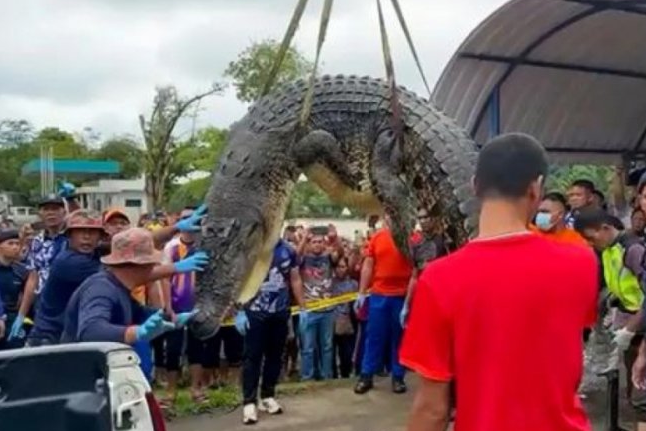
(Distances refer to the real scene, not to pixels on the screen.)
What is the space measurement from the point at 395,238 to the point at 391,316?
1677 millimetres

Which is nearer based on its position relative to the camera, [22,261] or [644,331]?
[644,331]

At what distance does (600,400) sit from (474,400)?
501cm

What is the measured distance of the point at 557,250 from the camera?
7.82 ft

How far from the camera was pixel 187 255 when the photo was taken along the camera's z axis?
23.8 feet

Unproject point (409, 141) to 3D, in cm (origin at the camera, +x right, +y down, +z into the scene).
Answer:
(56, -48, 612)

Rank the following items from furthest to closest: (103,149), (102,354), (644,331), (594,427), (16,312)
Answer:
(103,149) > (16,312) > (594,427) > (644,331) > (102,354)

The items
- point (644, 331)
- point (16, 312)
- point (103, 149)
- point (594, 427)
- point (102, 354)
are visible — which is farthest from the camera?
point (103, 149)

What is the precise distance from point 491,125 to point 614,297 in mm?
5613

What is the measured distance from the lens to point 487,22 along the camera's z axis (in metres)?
9.75

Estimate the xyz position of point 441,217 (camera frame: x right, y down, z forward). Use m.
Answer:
(0.76, 0.01, 6.12)

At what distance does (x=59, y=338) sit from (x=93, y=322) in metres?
0.97

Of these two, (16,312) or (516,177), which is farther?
(16,312)

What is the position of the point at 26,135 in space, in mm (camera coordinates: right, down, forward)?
(-18210, -4913, 58336)

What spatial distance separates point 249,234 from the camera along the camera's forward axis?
6484 mm

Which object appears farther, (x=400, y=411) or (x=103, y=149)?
(x=103, y=149)

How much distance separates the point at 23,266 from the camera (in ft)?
25.4

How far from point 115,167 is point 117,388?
49.3 m

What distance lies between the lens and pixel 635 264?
211 inches

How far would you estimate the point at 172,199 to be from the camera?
36.8 m

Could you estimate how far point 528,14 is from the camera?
982 cm

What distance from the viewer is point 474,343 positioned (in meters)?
2.33

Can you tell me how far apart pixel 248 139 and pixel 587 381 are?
9.56 feet
